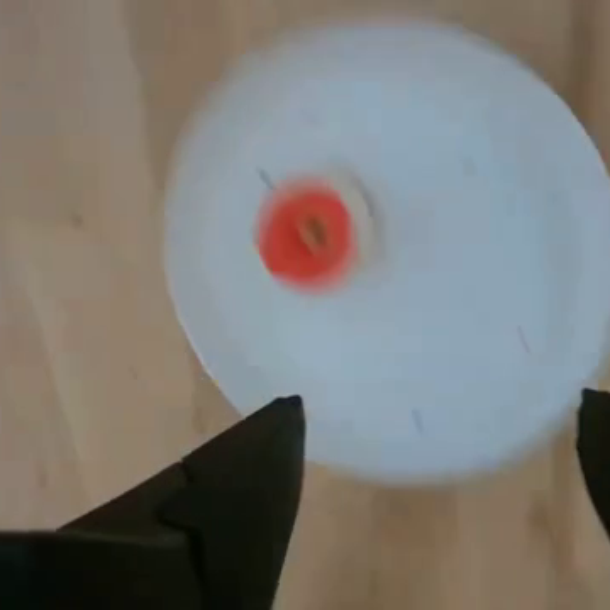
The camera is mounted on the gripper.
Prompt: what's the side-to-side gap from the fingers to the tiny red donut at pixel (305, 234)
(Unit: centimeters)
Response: Something like 4.4 centimeters left.

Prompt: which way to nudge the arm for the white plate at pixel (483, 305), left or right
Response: right

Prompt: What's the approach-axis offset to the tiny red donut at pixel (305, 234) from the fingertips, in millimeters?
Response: Roughly 130 millimeters.

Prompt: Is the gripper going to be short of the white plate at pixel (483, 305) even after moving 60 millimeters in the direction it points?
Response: yes

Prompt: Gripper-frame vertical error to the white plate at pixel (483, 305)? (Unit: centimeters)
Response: It's 2.3 centimeters down.

